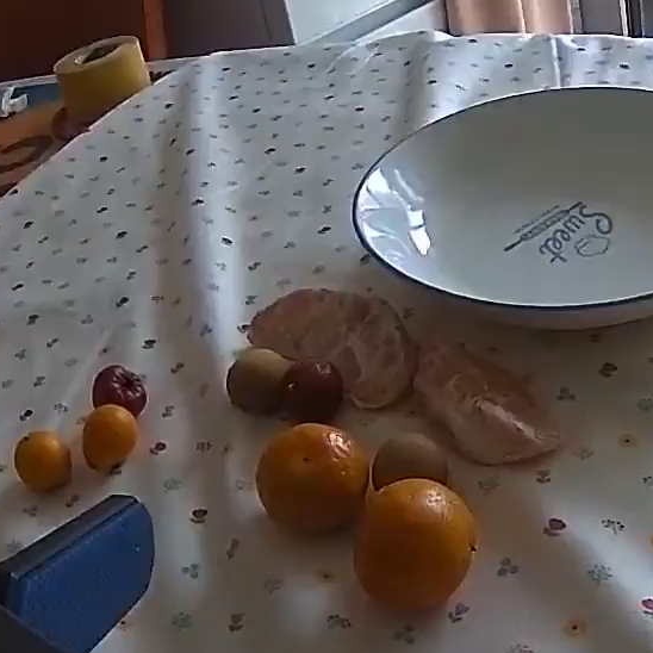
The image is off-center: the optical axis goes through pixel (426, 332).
> Report x, y, z in inches for the yellow tape roll, relative to the camera, with axes x right, y down, z forward.
-11.2, -7.2, 27.7
